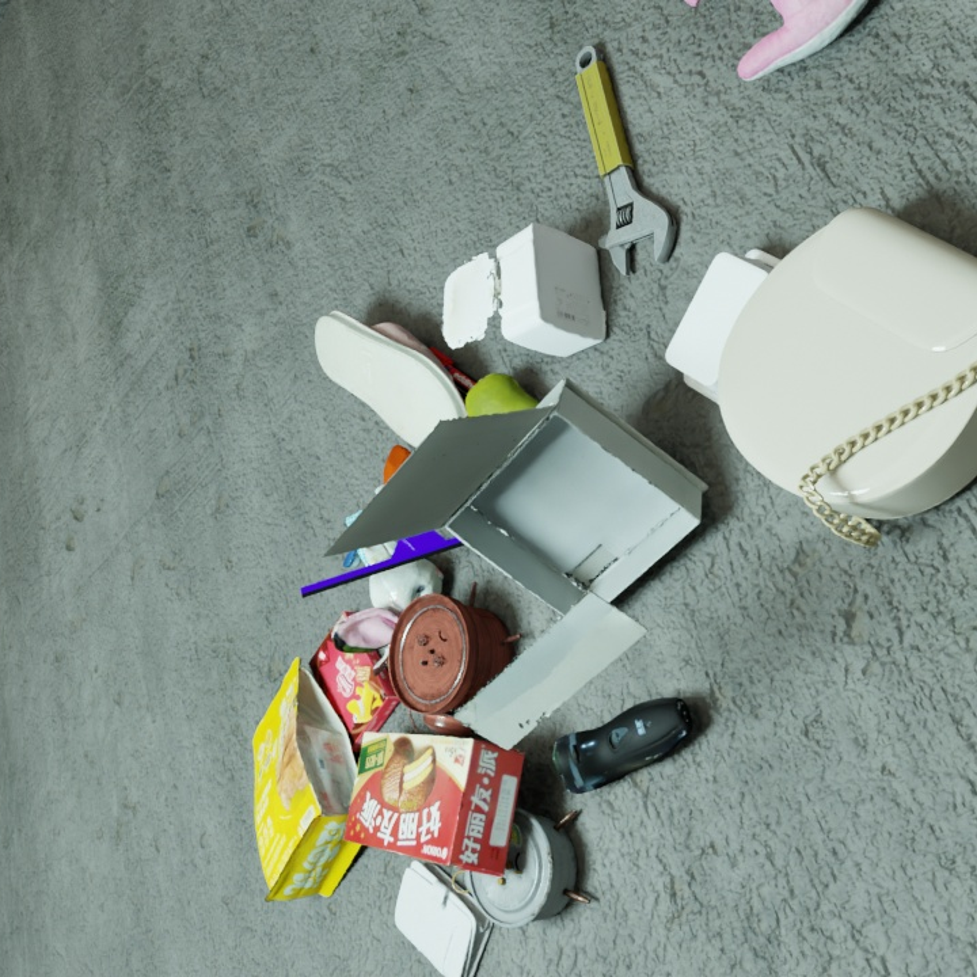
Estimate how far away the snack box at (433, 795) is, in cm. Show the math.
Endpoints: (354, 782), (514, 813)
Actual span ~ 15.6 cm
Span in pixels = sqrt((514 - 354)**2 + (813 - 782)**2) = 163 px
Focal length ~ 1250 px
Depth = focal length * actual span / span in pixels = 1250 * 15.6 / 163 = 119.6 cm
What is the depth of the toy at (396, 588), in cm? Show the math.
Endpoints: (335, 635), (434, 565)
Actual span ~ 12.9 cm
Span in pixels = sqrt((434 - 335)**2 + (635 - 565)**2) = 121 px
Depth = focal length * actual span / span in pixels = 1250 * 12.9 / 121 = 133.3 cm
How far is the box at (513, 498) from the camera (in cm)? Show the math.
Endpoints: (350, 521), (702, 518)
Actual span ~ 28.4 cm
Span in pixels = sqrt((702 - 350)**2 + (521 - 518)**2) = 352 px
Depth = focal length * actual span / span in pixels = 1250 * 28.4 / 352 = 100.9 cm
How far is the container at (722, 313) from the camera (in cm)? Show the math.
Endpoints: (756, 248), (693, 388)
Actual span ~ 12.9 cm
Span in pixels = sqrt((756 - 693)**2 + (388 - 248)**2) = 154 px
Depth = focal length * actual span / span in pixels = 1250 * 12.9 / 154 = 104.7 cm
